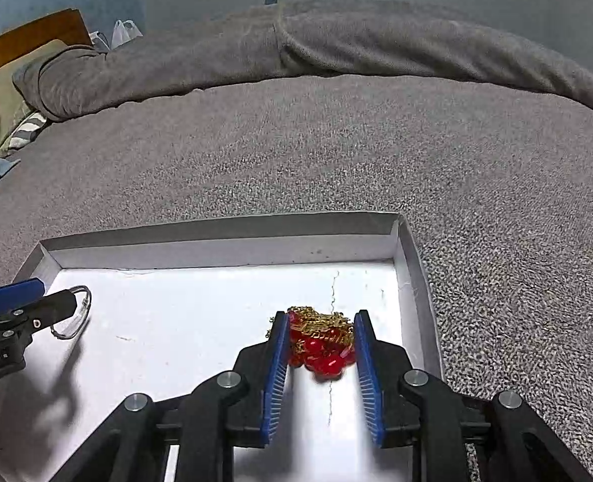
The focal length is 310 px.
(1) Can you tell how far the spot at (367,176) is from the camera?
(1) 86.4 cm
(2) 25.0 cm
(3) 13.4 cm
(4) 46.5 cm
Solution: (2) 25.0 cm
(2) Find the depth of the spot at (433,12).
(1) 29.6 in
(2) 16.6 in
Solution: (1) 29.6 in
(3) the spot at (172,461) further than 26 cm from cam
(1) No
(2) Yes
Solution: (1) No
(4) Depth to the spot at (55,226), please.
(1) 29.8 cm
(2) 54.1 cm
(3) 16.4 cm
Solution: (1) 29.8 cm
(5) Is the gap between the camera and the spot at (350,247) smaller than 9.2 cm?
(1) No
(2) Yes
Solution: (1) No
